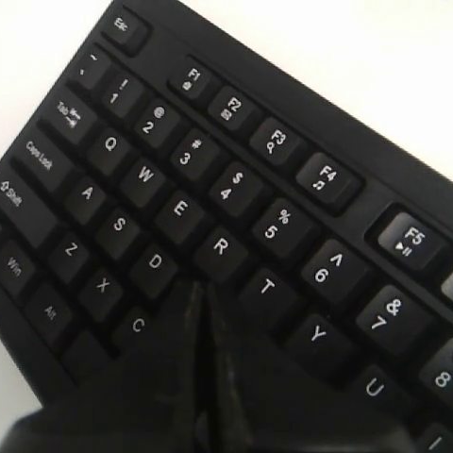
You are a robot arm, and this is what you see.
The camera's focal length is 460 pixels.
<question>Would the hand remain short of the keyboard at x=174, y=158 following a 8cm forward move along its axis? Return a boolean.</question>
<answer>false</answer>
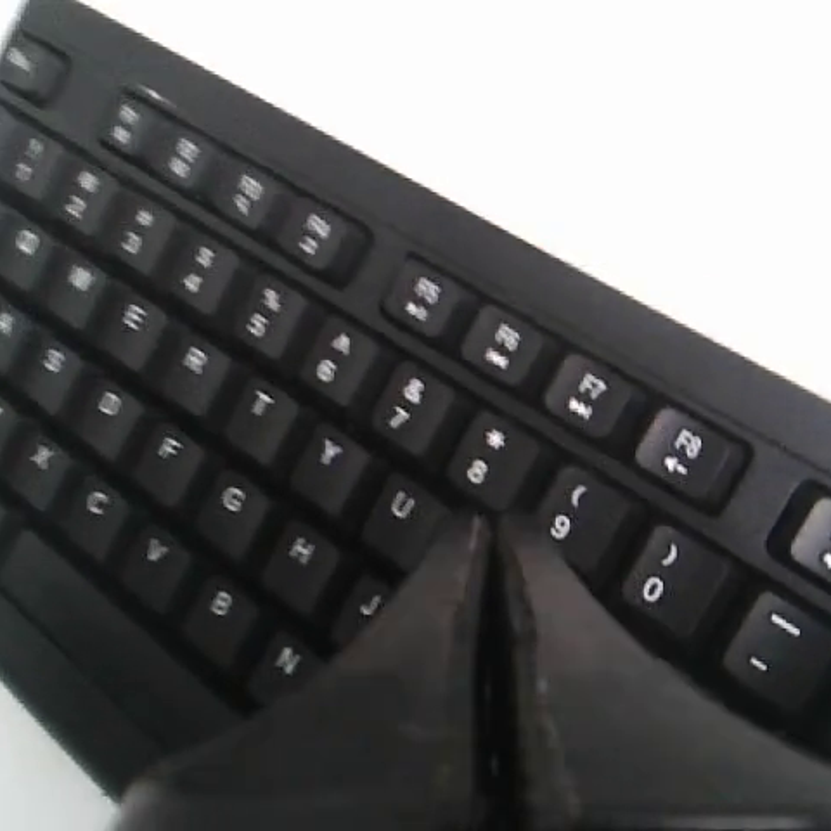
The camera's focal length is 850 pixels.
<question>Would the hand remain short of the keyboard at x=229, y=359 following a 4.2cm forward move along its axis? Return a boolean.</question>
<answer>true</answer>
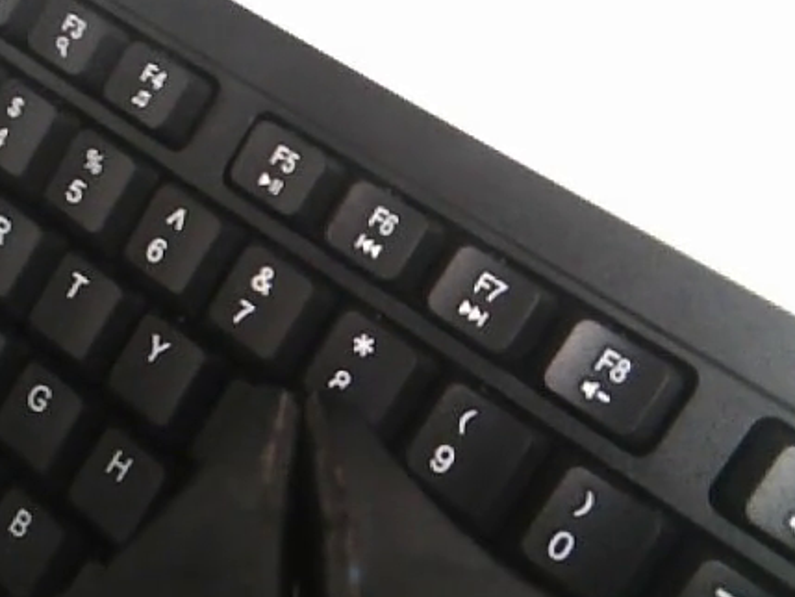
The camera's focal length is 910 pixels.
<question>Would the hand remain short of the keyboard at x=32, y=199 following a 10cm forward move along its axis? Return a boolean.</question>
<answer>false</answer>
